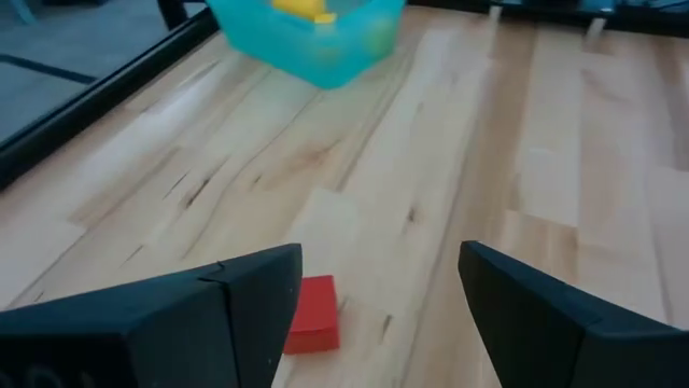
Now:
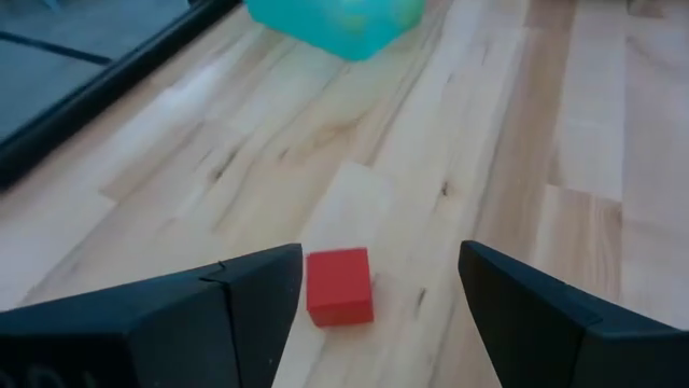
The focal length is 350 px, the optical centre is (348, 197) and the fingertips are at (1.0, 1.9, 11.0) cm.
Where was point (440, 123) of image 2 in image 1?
[409, 150]
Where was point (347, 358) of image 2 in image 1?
[314, 385]
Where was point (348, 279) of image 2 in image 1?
[314, 307]
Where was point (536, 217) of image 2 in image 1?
[498, 242]
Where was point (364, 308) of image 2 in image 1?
[330, 335]
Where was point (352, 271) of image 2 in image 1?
[319, 298]
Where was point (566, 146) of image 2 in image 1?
[527, 173]
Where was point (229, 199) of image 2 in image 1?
[201, 226]
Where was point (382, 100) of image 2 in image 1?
[354, 128]
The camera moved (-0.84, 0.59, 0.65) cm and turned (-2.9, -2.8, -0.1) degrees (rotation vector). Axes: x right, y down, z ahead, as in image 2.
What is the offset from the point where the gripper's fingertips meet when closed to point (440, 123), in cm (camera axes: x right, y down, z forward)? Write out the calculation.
Match in image 1: (409, 150)
Lens distortion: small
Without the rotation = (409, 150) rotated by (2.9, 2.8, 0.1) degrees = (427, 131)
Shift in x = 427 - 440 = -13 px
Pixels from centre = 427 - 348 = 79 px
Depth = (focal length · move right - pixels from centre · move ahead) / shift = (350 · (-0.84) - 79 · 0.65) / (-13) = (-294 - 51.35) / (-13) = -345.35 / (-13) = 26.6 cm
Right of the camera = (x - centre x) · depth / focal length = (440 - 348) · 26.6 / 350 = 7.0 cm
Down from the camera = (y - centre y) · depth / focal length = (123 - 197) · 26.6 / 350 = -5.6 cm
From the fingertips = (right, down, depth) - fingertips = (7.0, -5.6, 26.6) - (1.0, 1.9, 11.0) = (6.0, -7.5, 15.6) cm
If I closed now, would that point be between the fingertips? no
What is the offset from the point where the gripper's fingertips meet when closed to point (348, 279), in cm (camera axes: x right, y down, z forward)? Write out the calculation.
Match in image 1: (314, 307)
Lens distortion: small
Without the rotation = (314, 307) rotated by (2.9, 2.8, 0.1) degrees = (331, 287)
Shift in x = 331 - 348 = -17 px
Pixels from centre = 331 - 348 = -17 px
Depth = (focal length · move right - pixels from centre · move ahead) / shift = (350 · (-0.84) - (-17) · 0.65) / (-17) = (-294 - (-11.05)) / (-17) = -282.95 / (-17) = 16.6 cm
Right of the camera = (x - centre x) · depth / focal length = (348 - 348) · 16.6 / 350 = 0.0 cm
Down from the camera = (y - centre y) · depth / focal length = (279 - 197) · 16.6 / 350 = 3.9 cm
From the fingertips = (right, down, depth) - fingertips = (0.0, 3.9, 16.6) - (1.0, 1.9, 11.0) = (-1.0, 2.0, 5.6) cm
If I closed now, would that point be between the fingertips? no
